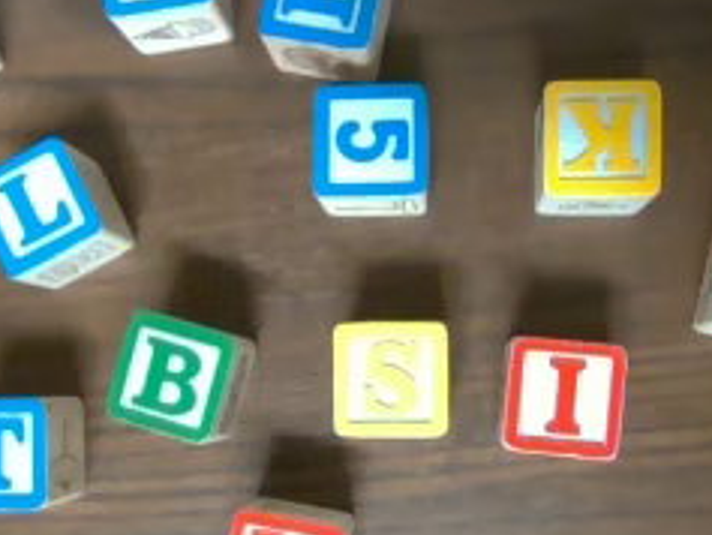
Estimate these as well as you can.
I'm curious how wide the yellow block at (x=389, y=353) is. Answer: Maybe 3.0 cm.
How far from the camera would you say the yellow block at (x=389, y=353) is? Answer: 25.7 cm or so.
